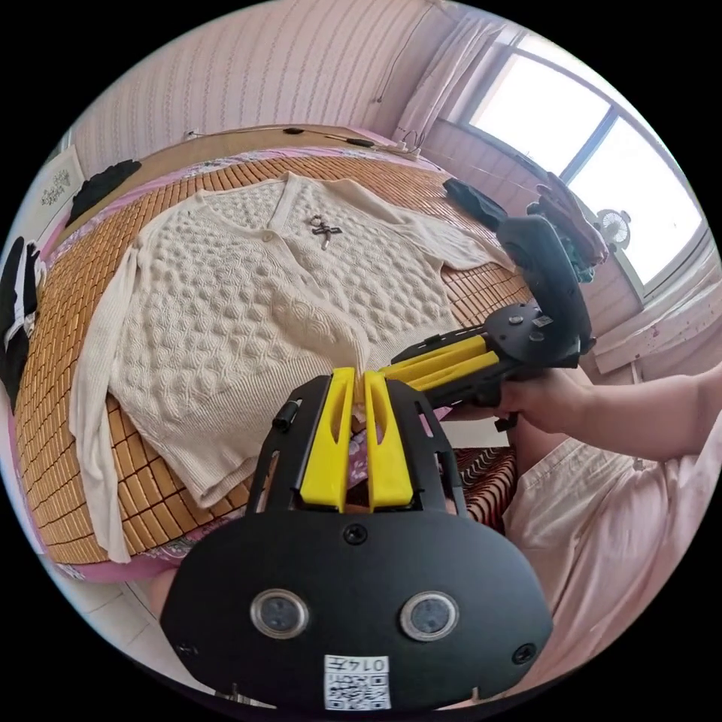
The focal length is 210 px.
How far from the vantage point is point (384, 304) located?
0.31m

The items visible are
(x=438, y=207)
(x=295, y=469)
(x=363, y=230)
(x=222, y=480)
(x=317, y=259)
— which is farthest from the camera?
(x=438, y=207)

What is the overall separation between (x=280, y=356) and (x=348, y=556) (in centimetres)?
22.3

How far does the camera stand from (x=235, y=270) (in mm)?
263

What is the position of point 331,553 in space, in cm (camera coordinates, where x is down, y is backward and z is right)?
(4.7, -4.2, -0.8)

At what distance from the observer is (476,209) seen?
0.65 m

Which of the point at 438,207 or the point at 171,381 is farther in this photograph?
the point at 438,207

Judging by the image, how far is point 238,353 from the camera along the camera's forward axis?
0.22 m

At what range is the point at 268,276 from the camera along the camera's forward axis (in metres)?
0.27

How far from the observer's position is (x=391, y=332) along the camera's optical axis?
0.30 metres

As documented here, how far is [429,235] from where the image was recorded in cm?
45.2

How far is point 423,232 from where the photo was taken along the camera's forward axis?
436mm

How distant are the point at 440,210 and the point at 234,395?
82.2cm

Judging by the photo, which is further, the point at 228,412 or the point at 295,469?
the point at 228,412

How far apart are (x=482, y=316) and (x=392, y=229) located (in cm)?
27.5

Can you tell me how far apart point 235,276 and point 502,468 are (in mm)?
532

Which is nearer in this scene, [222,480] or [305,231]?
[222,480]

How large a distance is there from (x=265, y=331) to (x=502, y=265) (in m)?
0.70

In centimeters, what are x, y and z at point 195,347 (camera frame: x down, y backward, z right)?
(-2.6, -20.8, -20.0)

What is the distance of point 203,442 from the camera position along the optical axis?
177 millimetres

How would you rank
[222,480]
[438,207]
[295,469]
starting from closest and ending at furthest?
[295,469]
[222,480]
[438,207]

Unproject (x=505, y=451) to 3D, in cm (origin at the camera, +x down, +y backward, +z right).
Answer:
(16.0, -33.8, 27.5)

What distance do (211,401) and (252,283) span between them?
16.9cm
